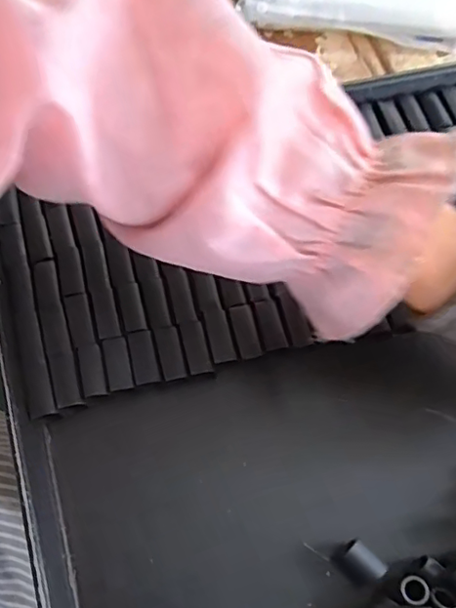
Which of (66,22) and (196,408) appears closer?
(66,22)

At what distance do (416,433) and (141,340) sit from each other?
163 millimetres

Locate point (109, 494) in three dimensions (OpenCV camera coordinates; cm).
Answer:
(-6.4, 10.3, 27.6)

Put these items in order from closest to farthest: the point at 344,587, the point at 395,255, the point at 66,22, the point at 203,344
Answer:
1. the point at 66,22
2. the point at 395,255
3. the point at 344,587
4. the point at 203,344

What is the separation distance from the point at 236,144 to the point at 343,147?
55mm

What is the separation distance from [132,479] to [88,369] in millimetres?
66

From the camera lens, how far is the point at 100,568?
0.259m

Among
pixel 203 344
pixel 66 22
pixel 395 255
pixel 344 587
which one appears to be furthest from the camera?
pixel 203 344

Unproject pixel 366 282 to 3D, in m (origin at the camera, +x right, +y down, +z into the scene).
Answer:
(0.056, -0.006, 0.247)

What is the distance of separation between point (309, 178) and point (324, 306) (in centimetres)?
5.8

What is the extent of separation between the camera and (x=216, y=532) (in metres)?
0.272

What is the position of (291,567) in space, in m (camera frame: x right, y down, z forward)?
(0.033, 0.137, 0.270)

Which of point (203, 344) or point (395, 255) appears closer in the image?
point (395, 255)

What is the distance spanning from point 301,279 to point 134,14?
0.126m

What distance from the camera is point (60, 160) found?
0.727 ft

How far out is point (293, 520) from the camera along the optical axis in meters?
0.283

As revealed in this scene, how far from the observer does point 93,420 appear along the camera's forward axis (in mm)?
293

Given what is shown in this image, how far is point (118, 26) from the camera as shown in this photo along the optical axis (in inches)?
8.37

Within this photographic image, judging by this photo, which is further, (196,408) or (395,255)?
(196,408)

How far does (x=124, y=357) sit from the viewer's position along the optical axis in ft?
0.988

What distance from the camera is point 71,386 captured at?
0.289 metres

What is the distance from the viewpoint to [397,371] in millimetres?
327

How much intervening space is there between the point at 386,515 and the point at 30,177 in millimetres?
248
